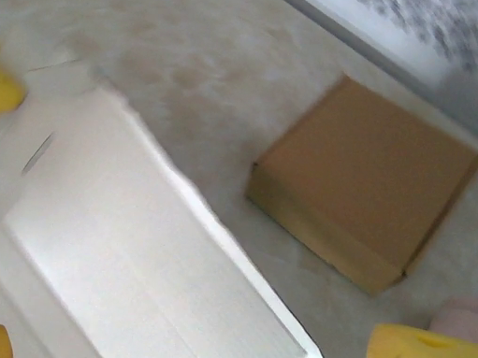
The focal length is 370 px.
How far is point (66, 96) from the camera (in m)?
0.228
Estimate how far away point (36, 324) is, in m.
0.295
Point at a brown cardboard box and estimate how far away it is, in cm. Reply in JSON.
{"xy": [370, 196], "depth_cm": 30.9}
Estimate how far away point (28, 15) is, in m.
0.506
